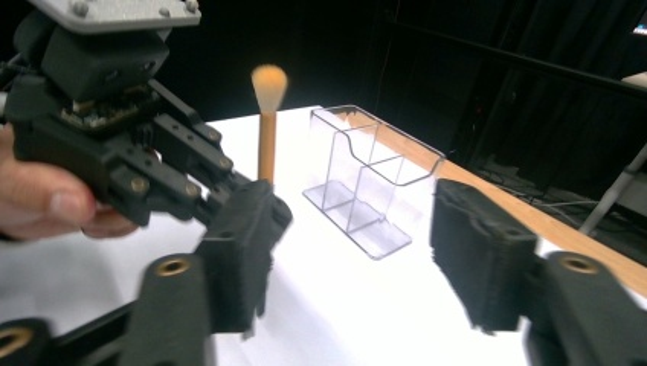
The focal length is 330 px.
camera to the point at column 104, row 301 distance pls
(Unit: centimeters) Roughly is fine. 24
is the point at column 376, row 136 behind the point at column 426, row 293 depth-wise Yes.
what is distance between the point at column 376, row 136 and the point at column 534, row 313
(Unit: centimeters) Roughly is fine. 29
